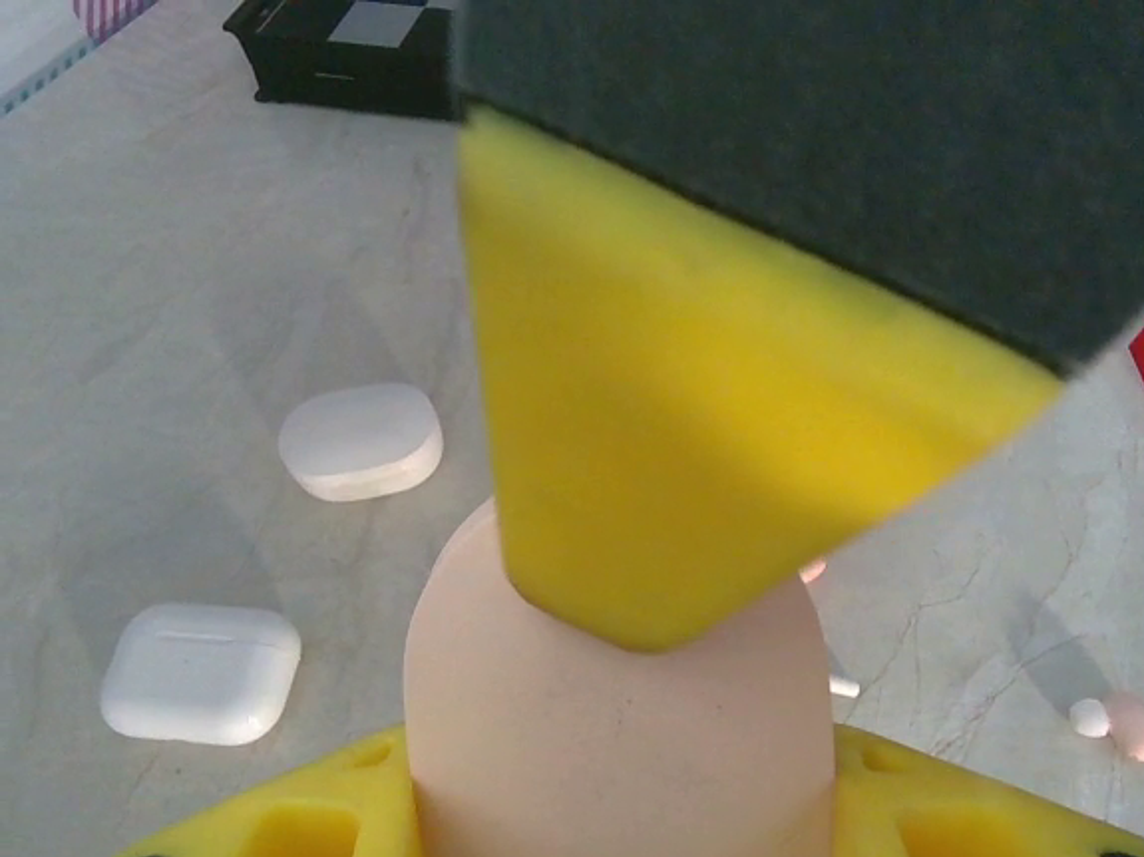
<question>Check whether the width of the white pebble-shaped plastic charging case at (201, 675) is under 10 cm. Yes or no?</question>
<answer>Yes.</answer>
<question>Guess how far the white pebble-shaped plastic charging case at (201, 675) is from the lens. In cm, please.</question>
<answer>The depth is 24.7 cm.</answer>
